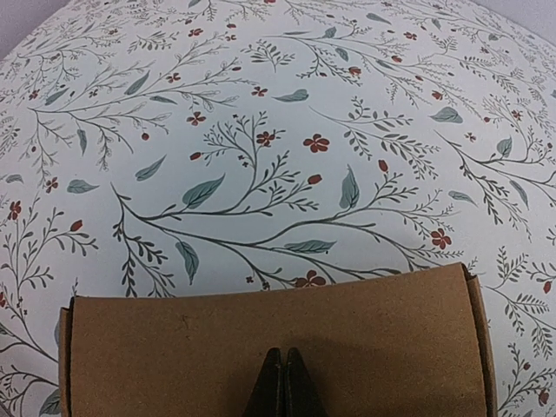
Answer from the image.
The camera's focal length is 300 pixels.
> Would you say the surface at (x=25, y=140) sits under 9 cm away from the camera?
no
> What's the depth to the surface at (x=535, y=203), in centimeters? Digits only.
17.8
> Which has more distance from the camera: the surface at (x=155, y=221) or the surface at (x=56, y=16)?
surface at (x=56, y=16)
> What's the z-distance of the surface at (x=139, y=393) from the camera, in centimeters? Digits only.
8.7
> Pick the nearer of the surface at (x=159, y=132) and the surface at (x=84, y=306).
surface at (x=84, y=306)
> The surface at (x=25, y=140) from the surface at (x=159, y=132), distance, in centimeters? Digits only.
16.4
